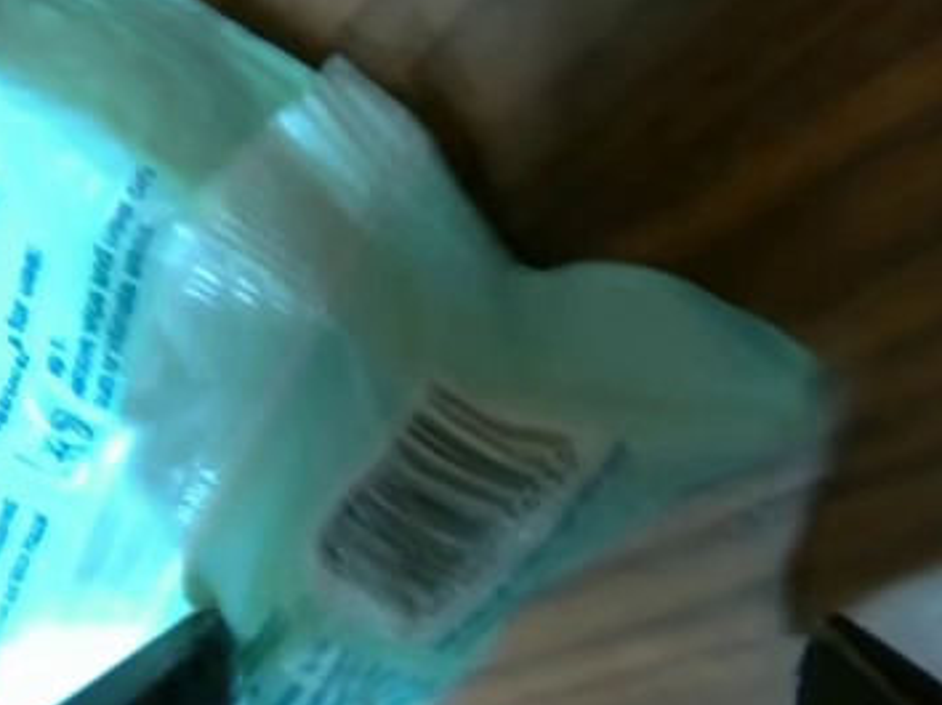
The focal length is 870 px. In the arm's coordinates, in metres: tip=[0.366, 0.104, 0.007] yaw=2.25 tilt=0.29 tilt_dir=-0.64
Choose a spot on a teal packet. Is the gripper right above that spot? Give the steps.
Teal packet: at (238, 397)
Where the gripper would land: (546, 560)
Gap right in the picture ≈ -0.027 m
Gap up in the picture ≈ 0.030 m
Picture right, in the arm's axes = (cos(yaw), sin(yaw)) = (cos(2.25), sin(2.25)) = (-0.628, 0.778)
Picture up, in the arm's axes = (-sin(yaw), cos(yaw)) = (-0.778, -0.628)
Move = gap right × picture right + gap up × picture up = -0.027 × (-0.628, 0.778) + 0.030 × (-0.778, -0.628) = (-0.006, -0.040) m
Goal = tip + move = (0.366, 0.104) + (-0.006, -0.040) = (0.360, 0.064) m
Length of the move = √((-0.006)² + (-0.040)²) = 0.040 m
Lined up (within 0.02 m)? 0.040 ≥ 0.02, so no
